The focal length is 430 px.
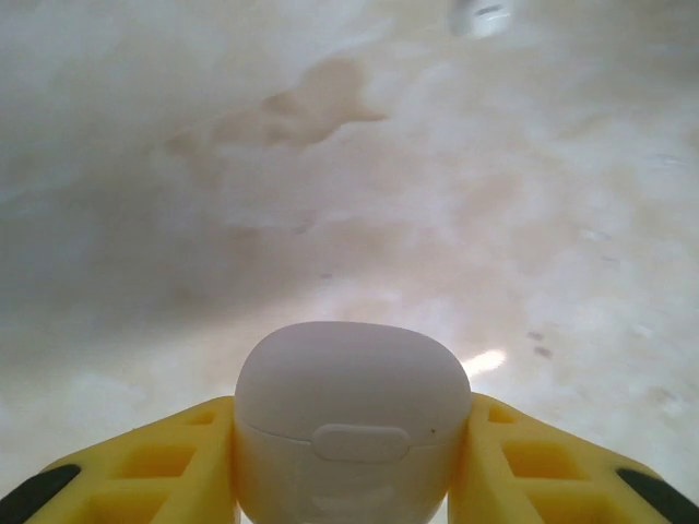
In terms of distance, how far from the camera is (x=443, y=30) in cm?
16.4

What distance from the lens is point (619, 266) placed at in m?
0.193

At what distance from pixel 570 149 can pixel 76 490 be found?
199mm

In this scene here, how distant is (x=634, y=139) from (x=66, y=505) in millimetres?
231

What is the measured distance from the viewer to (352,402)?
0.071 m

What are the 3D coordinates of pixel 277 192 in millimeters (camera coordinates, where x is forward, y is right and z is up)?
(153, -23, 26)

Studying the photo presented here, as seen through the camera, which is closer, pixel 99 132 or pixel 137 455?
pixel 137 455

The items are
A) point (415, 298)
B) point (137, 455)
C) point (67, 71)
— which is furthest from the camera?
point (415, 298)

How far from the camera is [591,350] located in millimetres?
192

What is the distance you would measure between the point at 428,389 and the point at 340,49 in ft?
0.425

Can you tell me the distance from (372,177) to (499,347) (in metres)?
0.089

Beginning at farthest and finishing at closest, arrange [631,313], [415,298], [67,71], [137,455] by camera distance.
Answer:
[631,313] → [415,298] → [67,71] → [137,455]

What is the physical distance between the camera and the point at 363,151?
16.0cm

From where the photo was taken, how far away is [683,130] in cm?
19.6

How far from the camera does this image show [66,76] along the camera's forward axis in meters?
0.134

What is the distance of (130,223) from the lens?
0.142 m

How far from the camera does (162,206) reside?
0.144 metres

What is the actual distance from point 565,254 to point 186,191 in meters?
0.156

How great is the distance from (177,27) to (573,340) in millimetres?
199

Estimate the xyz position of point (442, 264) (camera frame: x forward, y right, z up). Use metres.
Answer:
(0.171, 0.040, 0.000)

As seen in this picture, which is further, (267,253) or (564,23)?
(564,23)

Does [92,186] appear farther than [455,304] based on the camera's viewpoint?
No

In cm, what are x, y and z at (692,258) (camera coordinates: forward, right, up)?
(20.3, 16.8, 0.4)
